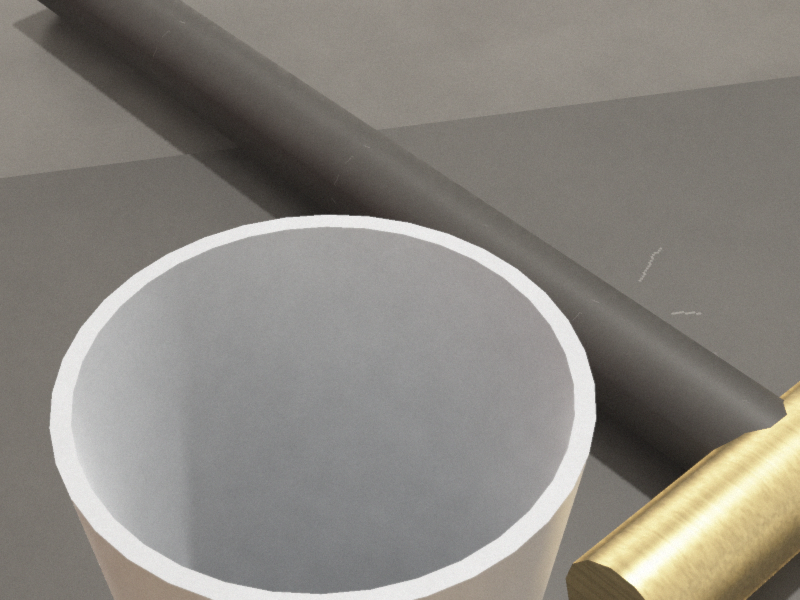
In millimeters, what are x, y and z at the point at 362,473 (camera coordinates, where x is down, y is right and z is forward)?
(32, -7, 281)

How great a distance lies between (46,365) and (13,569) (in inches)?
2.38

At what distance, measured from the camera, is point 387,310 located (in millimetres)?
258

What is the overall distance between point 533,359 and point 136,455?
66 mm

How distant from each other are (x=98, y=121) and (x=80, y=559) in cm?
15.8

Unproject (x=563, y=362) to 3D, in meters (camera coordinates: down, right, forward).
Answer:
(0.009, 0.025, 0.229)

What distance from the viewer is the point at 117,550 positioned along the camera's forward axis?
0.202m

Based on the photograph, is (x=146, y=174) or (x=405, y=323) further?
(x=146, y=174)

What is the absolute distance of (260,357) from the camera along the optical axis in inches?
10.32

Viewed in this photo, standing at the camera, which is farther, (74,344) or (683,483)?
(683,483)

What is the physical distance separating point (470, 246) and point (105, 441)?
6.5 centimetres

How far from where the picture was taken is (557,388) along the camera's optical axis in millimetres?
232

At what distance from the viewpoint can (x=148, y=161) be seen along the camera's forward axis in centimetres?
42.5

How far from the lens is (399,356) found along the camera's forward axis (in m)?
0.263

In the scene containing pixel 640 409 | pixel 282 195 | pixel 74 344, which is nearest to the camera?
pixel 74 344

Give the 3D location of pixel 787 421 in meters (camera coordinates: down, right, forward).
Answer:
(0.025, 0.081, 0.318)

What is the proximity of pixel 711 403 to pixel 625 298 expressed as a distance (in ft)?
0.119

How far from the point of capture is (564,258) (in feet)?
1.178

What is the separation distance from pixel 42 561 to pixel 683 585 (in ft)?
0.439

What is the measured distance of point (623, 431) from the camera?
1.152 ft

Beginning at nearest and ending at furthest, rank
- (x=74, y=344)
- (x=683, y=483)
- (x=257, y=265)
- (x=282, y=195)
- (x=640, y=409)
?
(x=74, y=344), (x=257, y=265), (x=683, y=483), (x=640, y=409), (x=282, y=195)

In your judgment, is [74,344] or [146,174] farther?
[146,174]

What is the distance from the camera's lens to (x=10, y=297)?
38.4 cm
